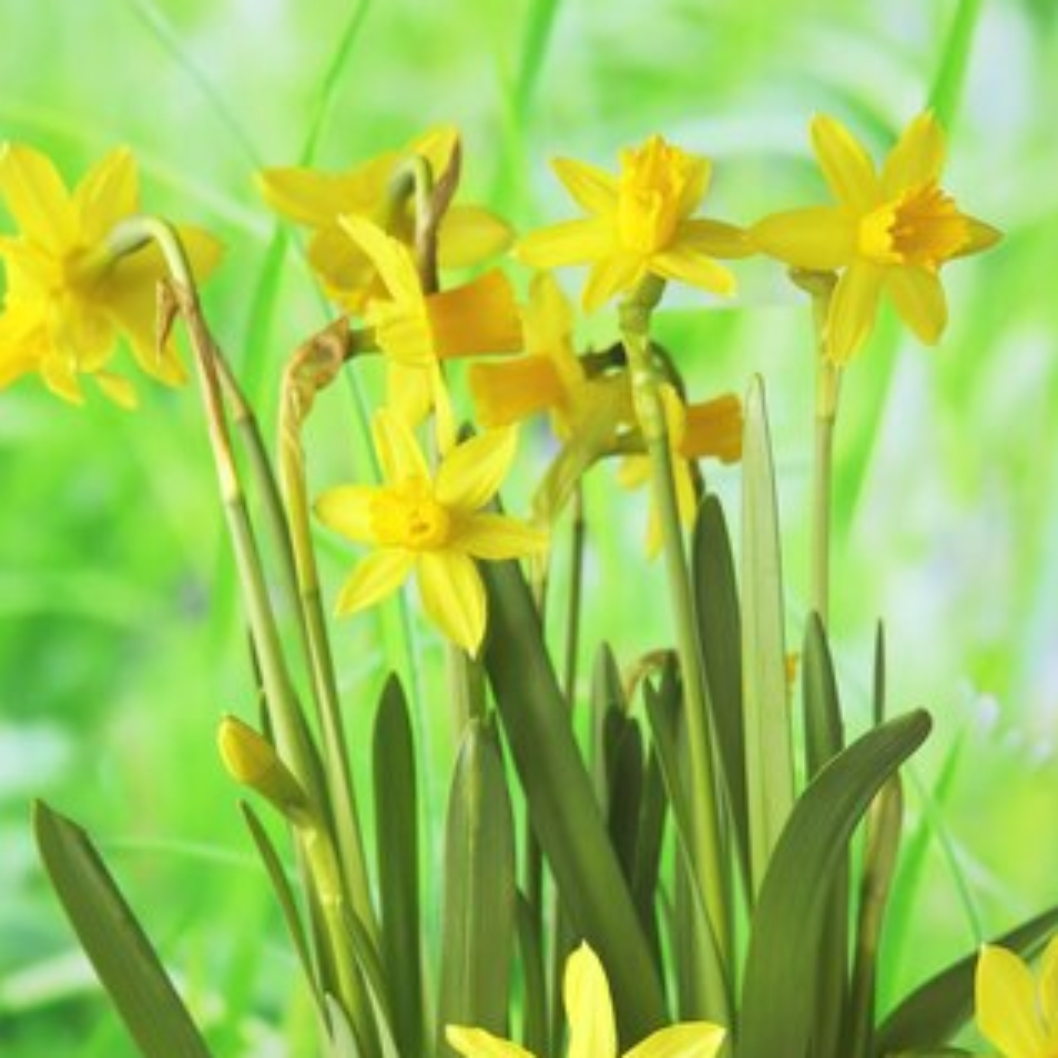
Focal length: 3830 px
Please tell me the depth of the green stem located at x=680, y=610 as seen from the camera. Estimated at 23.4 inches.
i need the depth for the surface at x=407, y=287 Its depth is about 23.0 inches.
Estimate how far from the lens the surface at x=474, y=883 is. Looks like 23.1 inches.
